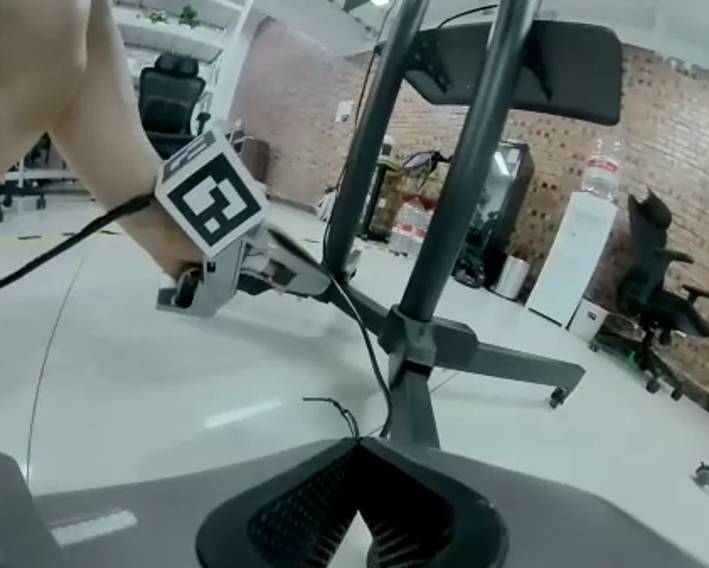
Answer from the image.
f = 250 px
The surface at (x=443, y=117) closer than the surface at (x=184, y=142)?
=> No.
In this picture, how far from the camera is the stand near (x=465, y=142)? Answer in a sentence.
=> The depth of the stand near (x=465, y=142) is 280 millimeters.
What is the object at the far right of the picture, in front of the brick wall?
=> It is a black office chair on wheels.
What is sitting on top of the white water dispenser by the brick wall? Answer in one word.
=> Bottle
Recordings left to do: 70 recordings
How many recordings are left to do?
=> There are 70 recordings left to do.
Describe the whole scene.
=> This is a tilted view of a room with a shiny pale floor and a brick wall. A dark stand with two upright poles is in the middle, and a person's arm on the left is next to a device with a black and white square marker. Office chairs, a water dispenser and some large bottles are in the background.
